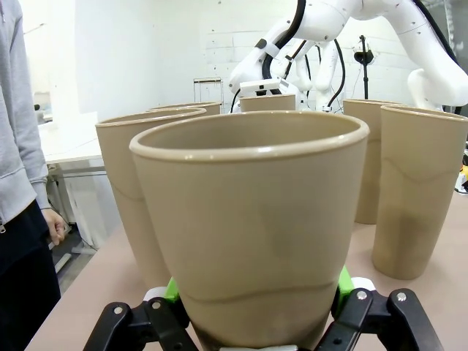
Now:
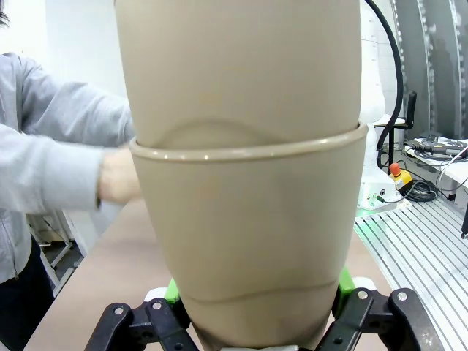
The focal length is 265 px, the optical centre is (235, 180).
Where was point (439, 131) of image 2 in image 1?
hidden
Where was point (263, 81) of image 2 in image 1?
out of view
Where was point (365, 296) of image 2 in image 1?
on the gripper
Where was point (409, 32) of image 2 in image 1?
hidden
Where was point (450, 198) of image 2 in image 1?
out of view
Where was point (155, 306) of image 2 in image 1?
on the gripper
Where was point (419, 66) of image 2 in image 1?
hidden
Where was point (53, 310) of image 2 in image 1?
[64, 305]
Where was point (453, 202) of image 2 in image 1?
out of view
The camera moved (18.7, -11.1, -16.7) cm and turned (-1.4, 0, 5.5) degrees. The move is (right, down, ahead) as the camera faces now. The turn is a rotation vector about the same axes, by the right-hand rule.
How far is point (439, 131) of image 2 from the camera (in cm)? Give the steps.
In image 1: hidden, so can't triangulate
Depth ≈ 301.6 cm
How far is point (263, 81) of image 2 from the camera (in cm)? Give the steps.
In image 1: out of view, so can't triangulate
Depth ≈ 5.2 cm
